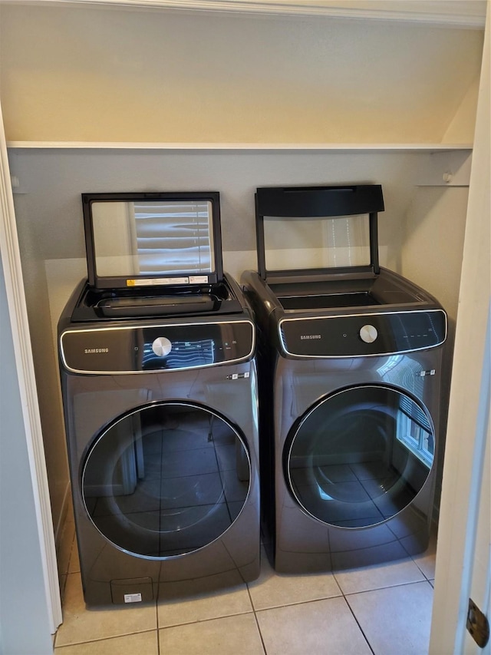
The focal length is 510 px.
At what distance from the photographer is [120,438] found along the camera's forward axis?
1462 millimetres

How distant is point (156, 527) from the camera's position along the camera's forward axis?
1.55 m

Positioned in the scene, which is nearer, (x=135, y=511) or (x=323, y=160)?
(x=135, y=511)

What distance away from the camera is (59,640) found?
1518mm

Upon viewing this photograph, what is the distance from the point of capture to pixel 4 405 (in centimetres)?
127

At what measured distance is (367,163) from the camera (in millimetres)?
1853

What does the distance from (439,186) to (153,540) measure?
5.01 feet

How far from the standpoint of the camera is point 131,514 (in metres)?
1.53

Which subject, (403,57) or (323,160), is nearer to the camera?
(403,57)

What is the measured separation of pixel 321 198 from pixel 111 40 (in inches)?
34.5

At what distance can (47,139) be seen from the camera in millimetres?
1592

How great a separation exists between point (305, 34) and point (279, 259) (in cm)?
80

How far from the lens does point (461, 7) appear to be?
52.6 inches

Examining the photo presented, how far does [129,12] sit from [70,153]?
46cm

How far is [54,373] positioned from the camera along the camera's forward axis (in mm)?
2006

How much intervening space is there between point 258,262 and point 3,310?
3.15 ft

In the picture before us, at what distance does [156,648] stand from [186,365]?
33.0 inches

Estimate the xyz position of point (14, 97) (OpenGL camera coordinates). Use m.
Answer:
(-0.66, 0.65, -1.46)

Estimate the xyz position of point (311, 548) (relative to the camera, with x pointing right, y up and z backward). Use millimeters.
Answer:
(221, -736, -1703)

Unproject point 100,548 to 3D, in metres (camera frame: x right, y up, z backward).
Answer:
(-0.44, -0.67, -1.54)
